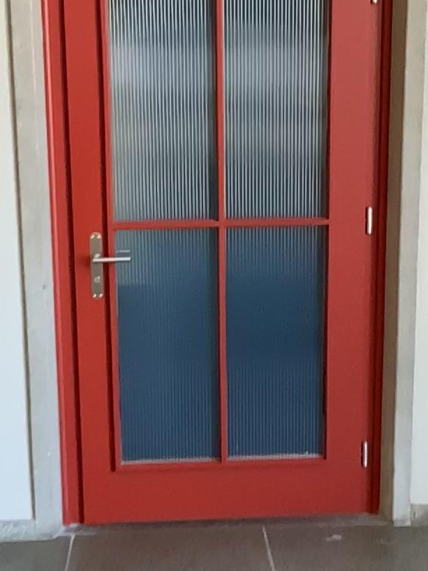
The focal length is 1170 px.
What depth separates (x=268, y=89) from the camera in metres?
4.03

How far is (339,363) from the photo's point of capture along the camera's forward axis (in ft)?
13.7

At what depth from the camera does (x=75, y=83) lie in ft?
13.0

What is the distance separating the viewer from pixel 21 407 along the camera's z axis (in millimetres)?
4097

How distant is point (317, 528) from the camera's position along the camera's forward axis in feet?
13.8

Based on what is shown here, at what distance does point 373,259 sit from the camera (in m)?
4.10

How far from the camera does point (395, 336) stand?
4119mm

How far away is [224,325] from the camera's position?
4.18 m

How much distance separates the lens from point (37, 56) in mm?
3896
